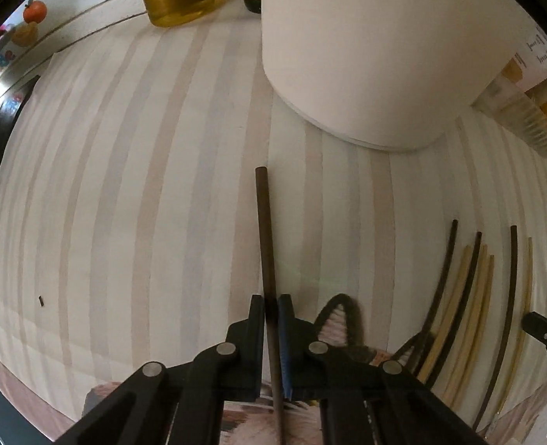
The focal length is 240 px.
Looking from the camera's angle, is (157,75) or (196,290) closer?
(196,290)

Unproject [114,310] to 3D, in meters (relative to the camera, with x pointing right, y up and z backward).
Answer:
(-0.102, -0.055, -0.120)

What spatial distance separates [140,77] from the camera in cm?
15.5

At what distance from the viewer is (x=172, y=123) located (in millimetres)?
145

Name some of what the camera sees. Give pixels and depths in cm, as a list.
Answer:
- dark chopstick [265,231]: 12.9 cm
- striped worktop [130,208]: 13.3 cm

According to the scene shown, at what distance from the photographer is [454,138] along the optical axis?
15.0 cm

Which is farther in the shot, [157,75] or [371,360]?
[157,75]

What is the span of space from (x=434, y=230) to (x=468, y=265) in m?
0.04

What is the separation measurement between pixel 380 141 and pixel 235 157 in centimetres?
9.0

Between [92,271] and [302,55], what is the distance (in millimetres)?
181

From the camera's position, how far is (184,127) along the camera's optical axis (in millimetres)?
145

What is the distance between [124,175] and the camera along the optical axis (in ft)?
0.45

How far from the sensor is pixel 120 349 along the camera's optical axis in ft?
0.38

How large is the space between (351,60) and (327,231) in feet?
0.30

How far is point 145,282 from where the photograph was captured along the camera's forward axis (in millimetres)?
125

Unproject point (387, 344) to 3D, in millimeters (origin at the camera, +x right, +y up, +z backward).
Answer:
(72, -74, -122)

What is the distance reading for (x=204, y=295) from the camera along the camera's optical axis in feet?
0.41

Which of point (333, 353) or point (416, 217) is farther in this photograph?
point (416, 217)
